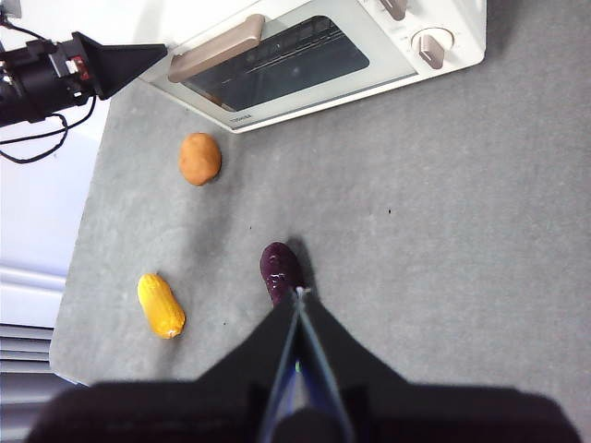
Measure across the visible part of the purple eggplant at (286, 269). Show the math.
Real span ~ 4.8 cm
Edge pixels: (263, 278), (300, 264)
Apparent span = sqrt((300 - 263)**2 + (278 - 264)**2) = 40 px
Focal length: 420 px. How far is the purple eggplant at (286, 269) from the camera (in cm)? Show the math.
Distance = focal length * real span / apparent span = 420 * 4.8 / 40 = 50.4 cm
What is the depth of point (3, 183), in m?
1.335
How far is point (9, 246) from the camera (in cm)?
133.8
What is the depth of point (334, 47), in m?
0.408
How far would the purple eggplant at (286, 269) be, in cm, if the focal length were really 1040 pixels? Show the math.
Distance = focal length * real span / apparent span = 1040 * 4.8 / 40 = 124.8 cm
